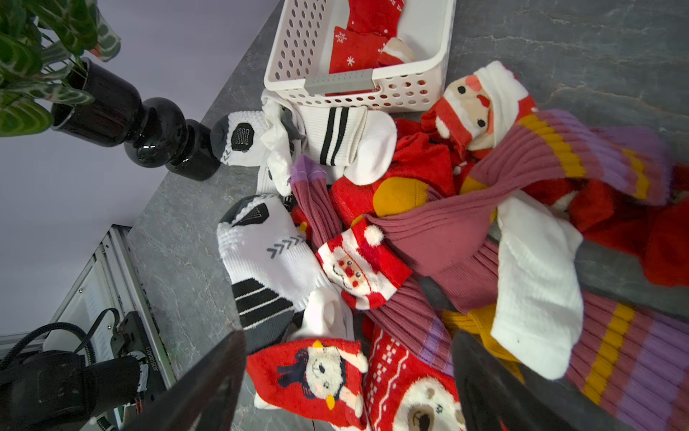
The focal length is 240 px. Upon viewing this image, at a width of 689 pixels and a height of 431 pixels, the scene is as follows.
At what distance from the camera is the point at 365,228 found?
0.808 feet

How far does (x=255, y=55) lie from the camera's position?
0.458m

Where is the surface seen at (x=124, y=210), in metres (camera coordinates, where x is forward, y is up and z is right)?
(0.532, -0.002, -0.490)

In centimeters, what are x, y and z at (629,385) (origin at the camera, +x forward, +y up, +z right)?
(17.2, -11.8, 20.2)

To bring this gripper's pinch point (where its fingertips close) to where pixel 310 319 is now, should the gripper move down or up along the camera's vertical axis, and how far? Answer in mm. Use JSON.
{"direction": "down", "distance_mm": 44}

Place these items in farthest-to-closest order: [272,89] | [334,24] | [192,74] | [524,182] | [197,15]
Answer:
[192,74], [197,15], [334,24], [272,89], [524,182]

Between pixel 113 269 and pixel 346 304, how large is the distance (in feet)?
1.739

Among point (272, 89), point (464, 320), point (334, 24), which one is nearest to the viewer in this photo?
point (464, 320)

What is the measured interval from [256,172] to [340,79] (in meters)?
0.207

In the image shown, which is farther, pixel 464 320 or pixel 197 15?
pixel 197 15

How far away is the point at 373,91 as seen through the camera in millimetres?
264

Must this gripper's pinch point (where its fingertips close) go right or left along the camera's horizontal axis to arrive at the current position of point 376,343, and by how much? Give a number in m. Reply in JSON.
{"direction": "right", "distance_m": 0.028}

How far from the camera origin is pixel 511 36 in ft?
0.876

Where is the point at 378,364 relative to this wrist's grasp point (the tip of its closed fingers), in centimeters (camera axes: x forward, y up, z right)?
(12.1, -7.9, 2.9)

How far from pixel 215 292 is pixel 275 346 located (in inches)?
7.66

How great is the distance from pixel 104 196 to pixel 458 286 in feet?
2.191

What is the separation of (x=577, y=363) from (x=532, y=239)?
0.314 feet

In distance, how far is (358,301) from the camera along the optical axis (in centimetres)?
24.0

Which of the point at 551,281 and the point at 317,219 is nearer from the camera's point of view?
the point at 551,281

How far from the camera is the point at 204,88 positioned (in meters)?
0.496

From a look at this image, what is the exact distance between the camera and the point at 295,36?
0.320m

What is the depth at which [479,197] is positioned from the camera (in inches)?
6.91

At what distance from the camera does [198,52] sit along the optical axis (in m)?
0.467

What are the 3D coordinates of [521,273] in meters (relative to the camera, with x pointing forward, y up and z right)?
(0.189, -0.047, 0.137)

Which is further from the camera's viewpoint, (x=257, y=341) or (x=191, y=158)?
(x=191, y=158)

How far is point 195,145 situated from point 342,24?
0.290 metres

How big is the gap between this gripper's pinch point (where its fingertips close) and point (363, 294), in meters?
0.142
